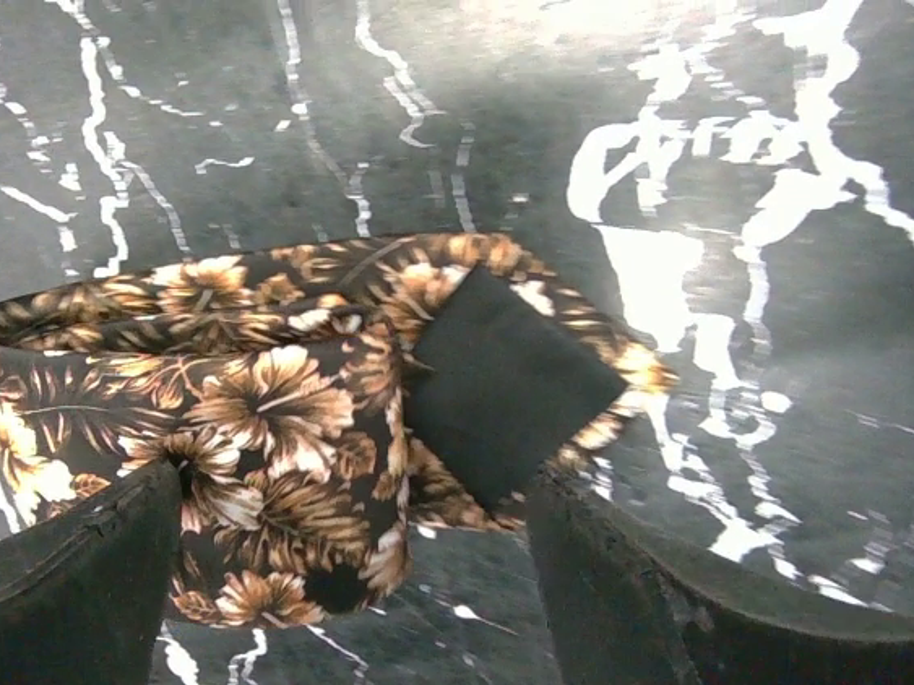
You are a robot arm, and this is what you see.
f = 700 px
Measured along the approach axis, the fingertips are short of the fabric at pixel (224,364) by 0.6 centimeters.
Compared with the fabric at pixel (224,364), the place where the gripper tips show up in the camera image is lower.
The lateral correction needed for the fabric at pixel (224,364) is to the left.
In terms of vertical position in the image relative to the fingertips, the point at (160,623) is further down.
